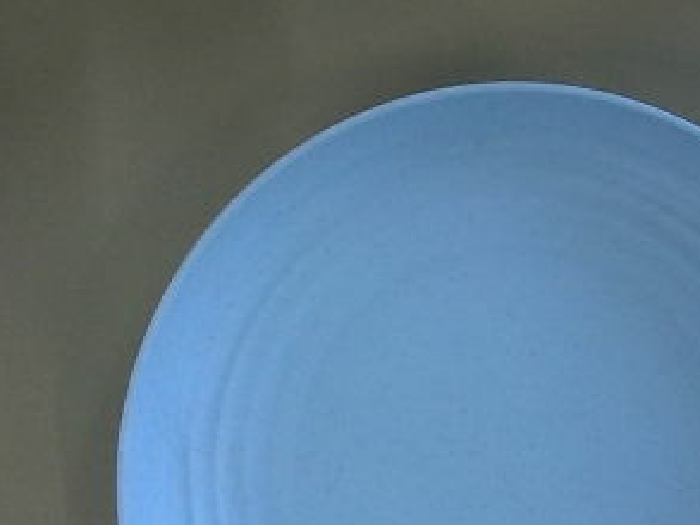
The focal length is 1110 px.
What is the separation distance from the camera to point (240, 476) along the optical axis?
339 millimetres

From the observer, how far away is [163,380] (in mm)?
327

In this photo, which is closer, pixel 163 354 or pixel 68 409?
pixel 163 354

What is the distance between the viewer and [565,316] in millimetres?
333

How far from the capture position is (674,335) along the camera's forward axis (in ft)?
1.074

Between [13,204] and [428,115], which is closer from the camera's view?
[428,115]

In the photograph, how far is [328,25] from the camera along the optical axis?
0.349 meters

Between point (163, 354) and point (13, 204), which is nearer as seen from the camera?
point (163, 354)

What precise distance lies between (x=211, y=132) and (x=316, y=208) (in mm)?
45

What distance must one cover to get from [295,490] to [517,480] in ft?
0.220

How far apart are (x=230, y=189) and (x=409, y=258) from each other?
60 mm

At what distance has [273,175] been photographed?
0.319 m

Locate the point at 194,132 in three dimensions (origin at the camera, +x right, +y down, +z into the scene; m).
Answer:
(-0.048, -0.040, 0.353)

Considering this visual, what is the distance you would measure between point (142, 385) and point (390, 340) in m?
0.073

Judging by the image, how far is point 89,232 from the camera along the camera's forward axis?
355mm

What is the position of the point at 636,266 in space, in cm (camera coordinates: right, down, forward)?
(8.7, 0.1, 32.9)

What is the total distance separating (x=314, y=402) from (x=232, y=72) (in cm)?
10.5

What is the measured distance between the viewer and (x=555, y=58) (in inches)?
13.40

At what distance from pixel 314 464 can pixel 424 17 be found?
5.57 inches

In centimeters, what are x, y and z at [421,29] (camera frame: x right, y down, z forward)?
(2.2, -7.3, 34.6)

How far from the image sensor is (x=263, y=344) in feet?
1.115
